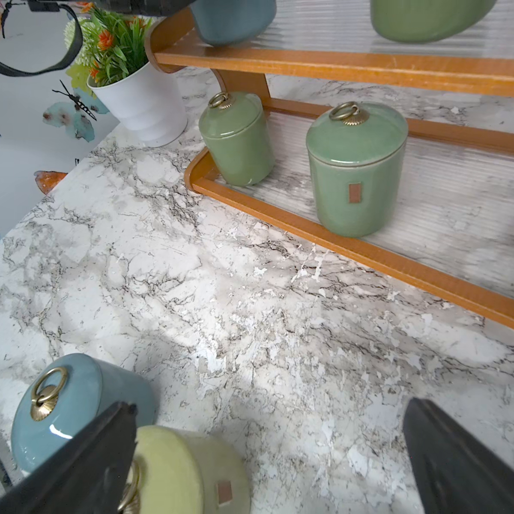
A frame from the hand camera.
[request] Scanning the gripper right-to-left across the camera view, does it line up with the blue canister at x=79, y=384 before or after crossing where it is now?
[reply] After.
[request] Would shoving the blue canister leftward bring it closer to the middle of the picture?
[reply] No.
